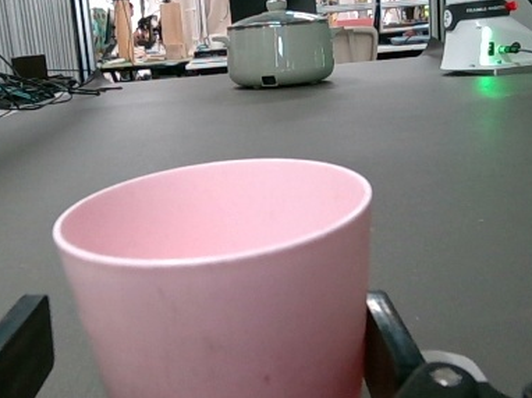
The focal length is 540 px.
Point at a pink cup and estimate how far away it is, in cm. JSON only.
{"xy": [217, 274], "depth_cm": 10.5}
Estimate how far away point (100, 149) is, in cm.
64.2
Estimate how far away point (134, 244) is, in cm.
15.5
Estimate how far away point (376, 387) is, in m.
0.132
